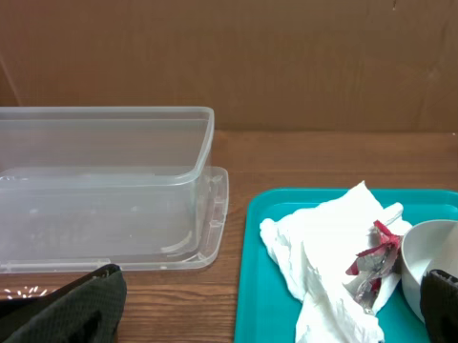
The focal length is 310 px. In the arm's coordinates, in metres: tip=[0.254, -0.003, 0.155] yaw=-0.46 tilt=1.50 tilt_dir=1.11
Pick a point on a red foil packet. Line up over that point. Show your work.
Red foil packet: at (374, 252)
Where the gripper would land: below the image
Gap right in the image ≈ 0.102 m
Gap up in the image ≈ 0.157 m
Image right, in the arm's axes = (cos(yaw), sin(yaw)) = (cos(-0.46), sin(-0.46)) = (0.896, -0.444)
Image up, in the arm's axes = (-sin(yaw), cos(yaw)) = (0.444, 0.896)
Move = gap right · image right + gap up · image up = 0.102 · (0.896, -0.444) + 0.157 · (0.444, 0.896) = (0.161, 0.095) m
Goal = tip + move = (0.254, -0.003) + (0.161, 0.095) = (0.415, 0.092) m
Distance to move = √(0.161² + 0.095²) = 0.187 m
Lined up already (within 0.02 m)? 0.187 ≥ 0.02, so no
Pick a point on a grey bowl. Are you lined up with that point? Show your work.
Grey bowl: at (419, 265)
Where the gripper would land: below the image
Gap right in the image ≈ 0.146 m
Gap up in the image ≈ 0.149 m
Image right, in the arm's axes = (cos(yaw), sin(yaw)) = (cos(-0.46), sin(-0.46)) = (0.896, -0.444)
Image up, in the arm's axes = (-sin(yaw), cos(yaw)) = (0.444, 0.896)
Move = gap right · image right + gap up · image up = 0.146 · (0.896, -0.444) + 0.149 · (0.444, 0.896) = (0.197, 0.069) m
Goal = tip + move = (0.254, -0.003) + (0.197, 0.069) = (0.451, 0.066) m
Distance to move = √(0.197² + 0.069²) = 0.209 m
Lined up (within 0.02 m)? 0.209 ≥ 0.02, so no
